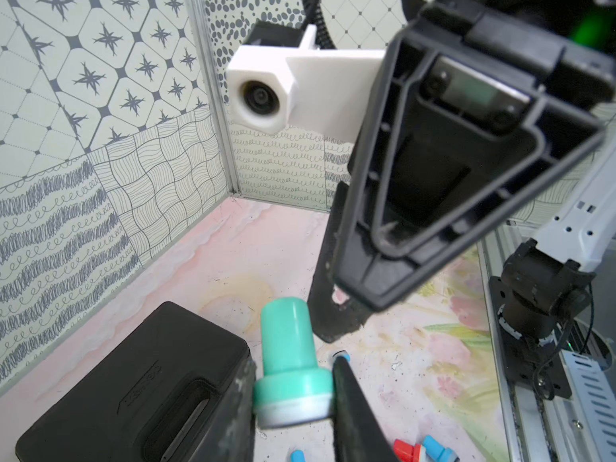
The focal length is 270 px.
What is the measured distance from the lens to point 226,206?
838 millimetres

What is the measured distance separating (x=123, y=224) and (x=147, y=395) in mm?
395

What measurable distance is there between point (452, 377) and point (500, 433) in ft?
0.239

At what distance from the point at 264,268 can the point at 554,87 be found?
1.843 feet

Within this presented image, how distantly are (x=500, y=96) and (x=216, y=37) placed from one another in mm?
831

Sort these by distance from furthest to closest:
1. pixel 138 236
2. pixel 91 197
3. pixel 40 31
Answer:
pixel 138 236 → pixel 91 197 → pixel 40 31

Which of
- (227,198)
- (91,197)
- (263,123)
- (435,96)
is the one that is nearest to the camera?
(435,96)

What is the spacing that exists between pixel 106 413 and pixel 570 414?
58.5 centimetres

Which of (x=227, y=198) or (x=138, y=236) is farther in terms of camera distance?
(x=227, y=198)

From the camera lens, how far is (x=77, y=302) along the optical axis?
1.731 ft

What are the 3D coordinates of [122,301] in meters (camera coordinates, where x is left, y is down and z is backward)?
(0.394, 0.139, -0.553)

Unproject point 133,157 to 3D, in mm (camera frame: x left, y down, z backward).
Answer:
(403, -158, -592)

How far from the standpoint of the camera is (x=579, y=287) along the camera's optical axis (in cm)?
35.5

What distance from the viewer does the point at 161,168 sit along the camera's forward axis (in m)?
0.667

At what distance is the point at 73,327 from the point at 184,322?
0.970 feet

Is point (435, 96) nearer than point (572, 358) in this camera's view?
Yes

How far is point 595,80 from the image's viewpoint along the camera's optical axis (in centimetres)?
8.4

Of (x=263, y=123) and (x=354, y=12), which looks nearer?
(x=263, y=123)

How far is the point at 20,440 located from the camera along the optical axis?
308 millimetres

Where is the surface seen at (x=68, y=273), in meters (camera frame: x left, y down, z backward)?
(0.471, 0.078, -0.504)

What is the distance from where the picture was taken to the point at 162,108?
0.641 meters

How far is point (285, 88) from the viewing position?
0.126 meters

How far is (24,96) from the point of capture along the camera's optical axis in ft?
1.320
